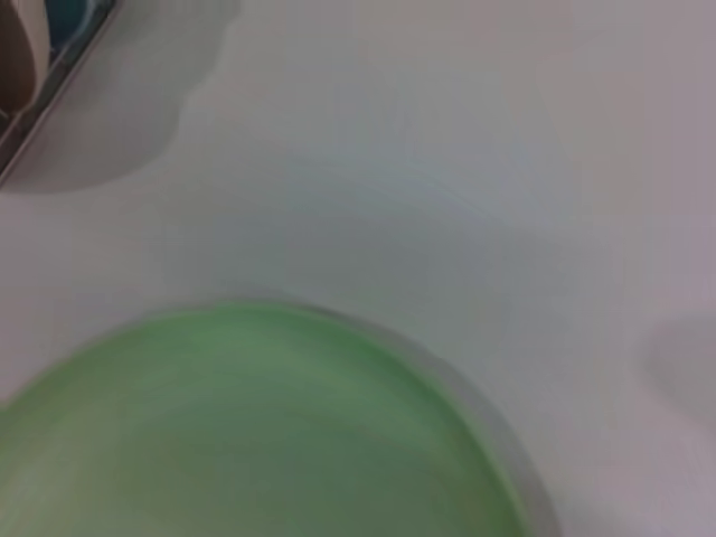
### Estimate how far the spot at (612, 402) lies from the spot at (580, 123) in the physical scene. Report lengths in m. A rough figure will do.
0.11

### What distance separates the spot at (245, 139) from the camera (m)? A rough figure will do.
0.29

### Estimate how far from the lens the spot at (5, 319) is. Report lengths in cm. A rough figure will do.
28

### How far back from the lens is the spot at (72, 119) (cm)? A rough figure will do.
31

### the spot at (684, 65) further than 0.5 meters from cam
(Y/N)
N.

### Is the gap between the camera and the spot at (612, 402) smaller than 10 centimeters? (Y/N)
N.

